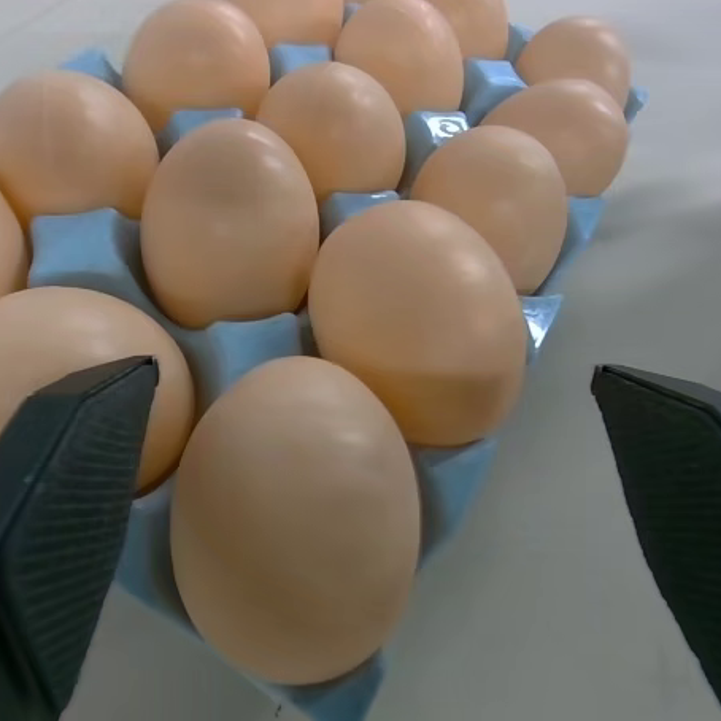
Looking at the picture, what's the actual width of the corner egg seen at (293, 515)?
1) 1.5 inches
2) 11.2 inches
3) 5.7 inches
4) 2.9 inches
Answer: 1
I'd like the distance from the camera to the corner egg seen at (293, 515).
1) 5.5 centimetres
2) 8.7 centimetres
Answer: 2
